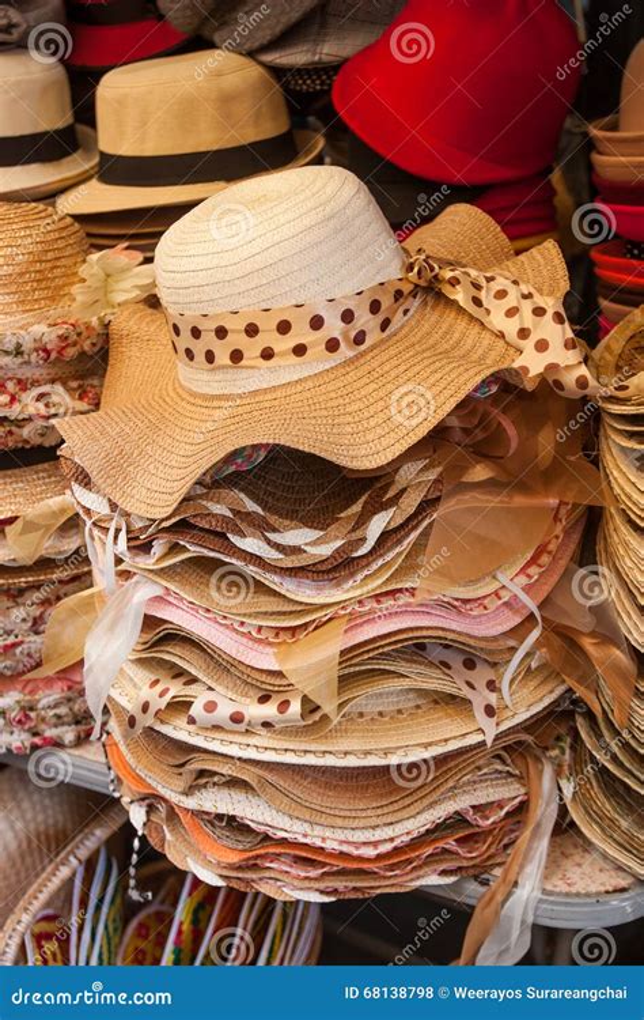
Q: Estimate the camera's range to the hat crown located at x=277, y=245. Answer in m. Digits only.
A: 1.31
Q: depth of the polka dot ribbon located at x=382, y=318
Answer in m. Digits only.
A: 1.35
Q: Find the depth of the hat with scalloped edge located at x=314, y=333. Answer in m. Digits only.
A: 1.33
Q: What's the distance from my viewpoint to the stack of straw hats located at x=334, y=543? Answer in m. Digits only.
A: 1.33
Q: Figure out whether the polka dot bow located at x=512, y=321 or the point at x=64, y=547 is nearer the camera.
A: polka dot bow located at x=512, y=321
